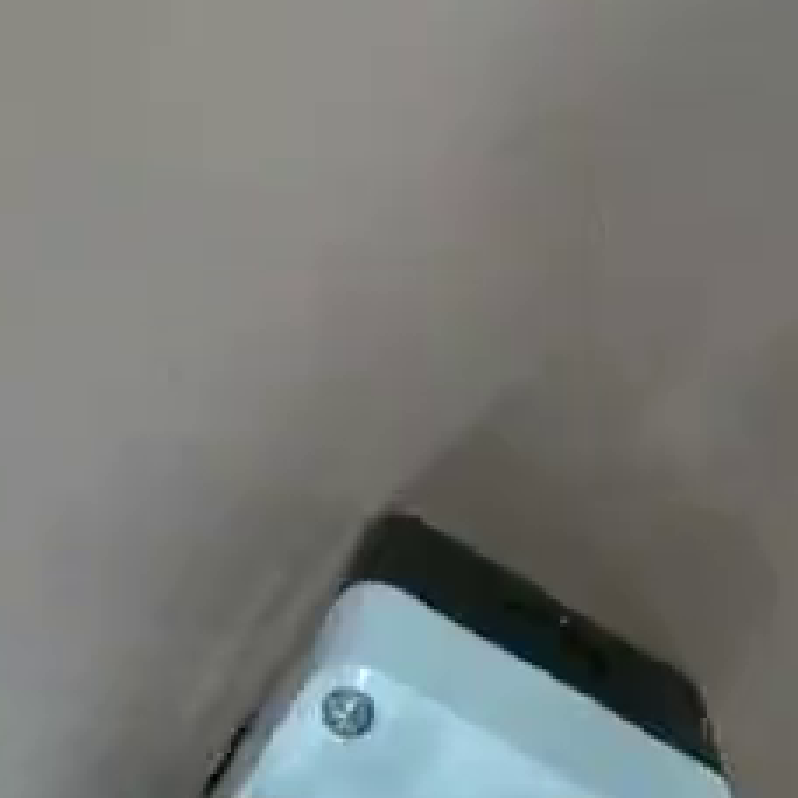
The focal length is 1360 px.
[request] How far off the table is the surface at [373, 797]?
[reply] Approx. 68 mm
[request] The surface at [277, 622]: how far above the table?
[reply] Approx. 0 mm
